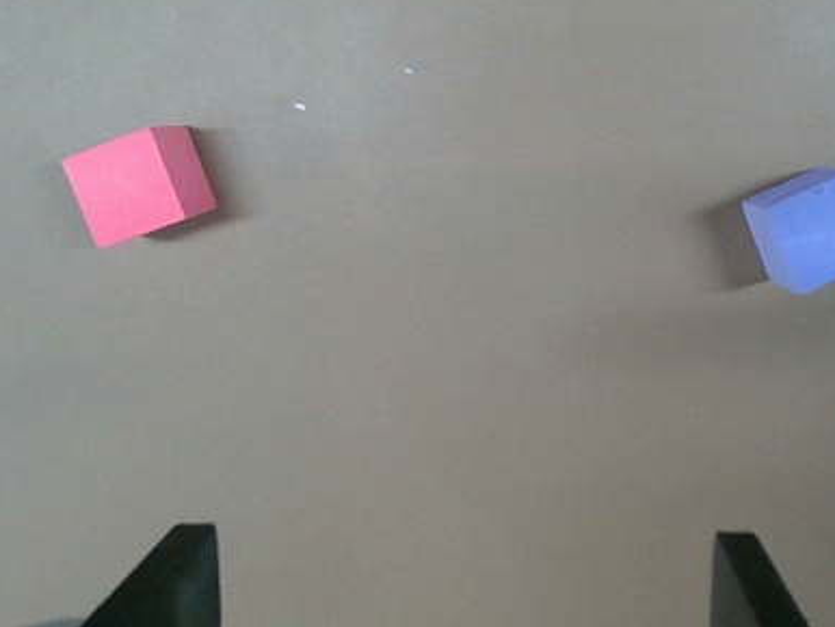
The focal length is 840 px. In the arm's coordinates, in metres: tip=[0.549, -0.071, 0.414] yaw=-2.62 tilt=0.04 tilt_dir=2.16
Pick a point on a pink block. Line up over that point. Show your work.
Pink block: at (139, 182)
Spot straight below the gripper: (503, 270)
Error right in the image ≈ -0.221 m
Error up in the image ≈ 0.067 m
Image right, in the arm's axes = (cos(yaw), sin(yaw)) = (cos(-2.62), sin(-2.62)) = (-0.867, -0.498)
Image up, in the arm's axes = (-sin(yaw), cos(yaw)) = (0.498, -0.867)
Move = error right × image right + error up × image up = -0.221 × (-0.867, -0.498) + 0.067 × (0.498, -0.867) = (0.225, 0.052) m
Goal = tip + move = (0.549, -0.071) + (0.225, 0.052) = (0.774, -0.019) m
Length of the move = √(0.225² + 0.052²) = 0.231 m
Lined up before moving (within 0.02 m)? 0.231 ≥ 0.02, so no
